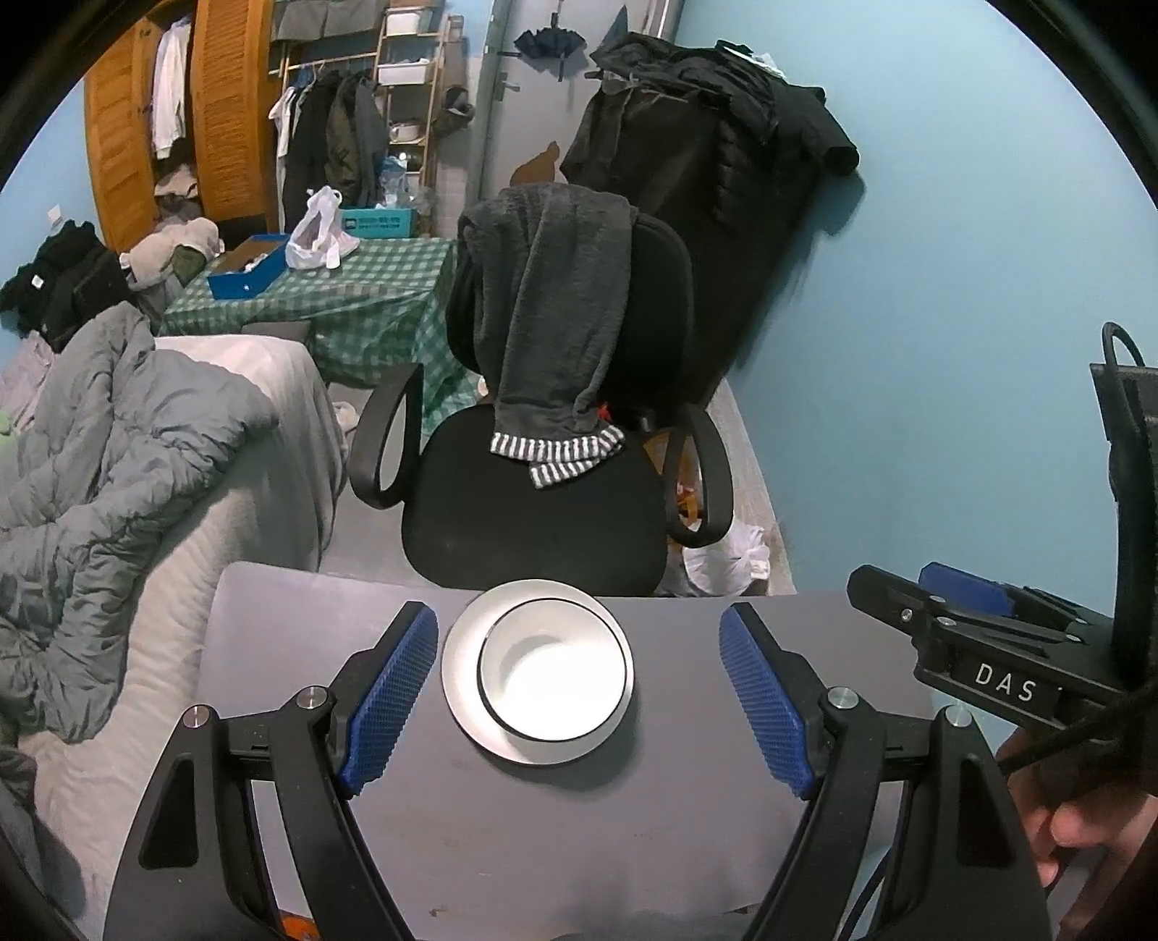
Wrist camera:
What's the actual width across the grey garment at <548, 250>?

10.1 inches

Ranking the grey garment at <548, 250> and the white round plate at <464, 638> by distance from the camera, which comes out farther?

the grey garment

